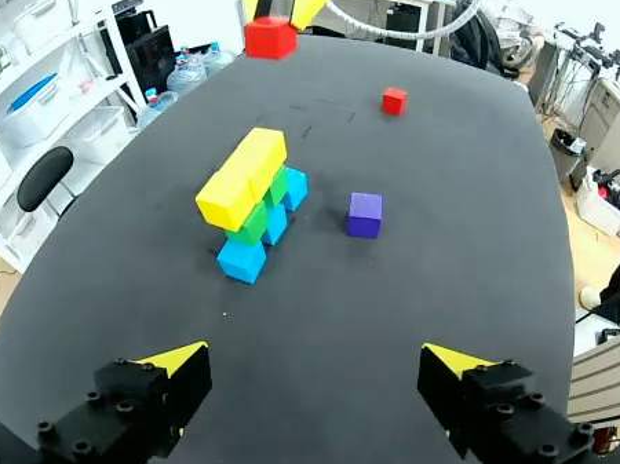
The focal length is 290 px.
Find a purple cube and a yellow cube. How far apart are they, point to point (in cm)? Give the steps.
Purple cube: at (365, 207), depth: about 26.3 cm
Yellow cube: at (225, 201), depth: about 19.6 cm
Difference in the image plane: about 11.0 cm
Depth difference = 26.3 - 19.6 = 6.7 cm
Straight-line distance = sqrt(difference in the image plane^2 + depth difference^2) = sqrt(11.0^2 + 6.7^2) = 12.9 cm
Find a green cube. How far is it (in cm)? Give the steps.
Pixel: (252, 229)
Opposite edges: (236, 240), (267, 215)
Size in pixels = sqrt((267 - 236)^2 + (240 - 215)^2) = 40 px
Actual size: about 3.4 cm
Distance from the camera = focal length * actual size / size in pixels = 290 * 3.4 / 40 = 24.6 cm
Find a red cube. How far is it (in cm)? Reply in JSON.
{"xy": [270, 36], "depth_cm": 17.3}
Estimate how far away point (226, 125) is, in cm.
40.7
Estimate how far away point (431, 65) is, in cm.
53.6
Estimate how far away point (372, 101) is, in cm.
43.0
